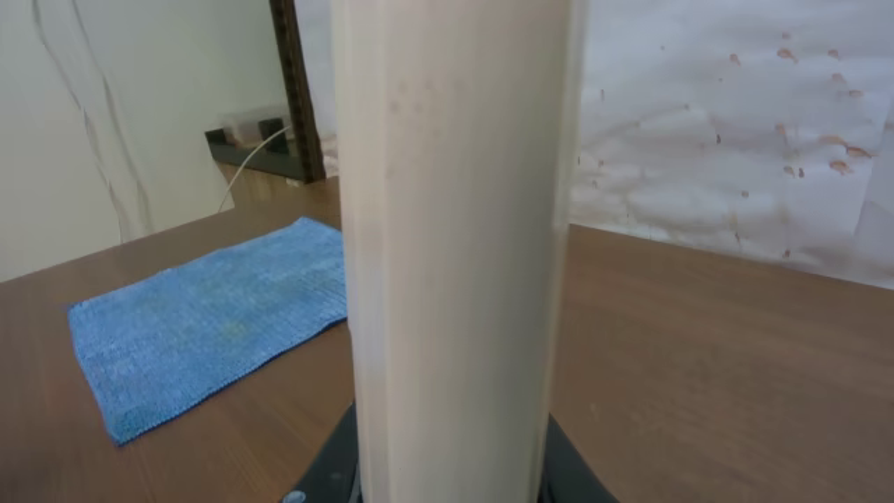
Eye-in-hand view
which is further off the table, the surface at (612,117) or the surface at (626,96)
surface at (626,96)
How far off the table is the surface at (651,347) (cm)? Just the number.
0.0
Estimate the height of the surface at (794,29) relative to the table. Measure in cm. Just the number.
19.8
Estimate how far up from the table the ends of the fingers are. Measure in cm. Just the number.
15.8
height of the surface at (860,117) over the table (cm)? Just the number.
13.3
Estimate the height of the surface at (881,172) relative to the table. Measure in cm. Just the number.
9.2
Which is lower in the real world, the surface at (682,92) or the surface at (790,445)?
surface at (790,445)
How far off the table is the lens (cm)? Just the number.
22.8
